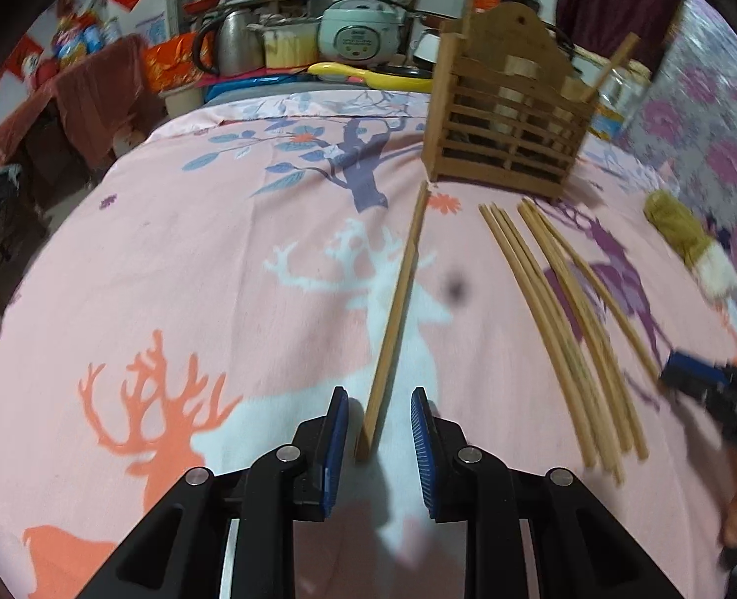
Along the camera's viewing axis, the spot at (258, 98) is 381 mm out.
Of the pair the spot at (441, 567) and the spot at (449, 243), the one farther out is the spot at (449, 243).
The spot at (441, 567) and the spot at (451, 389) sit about 81 mm from each other.
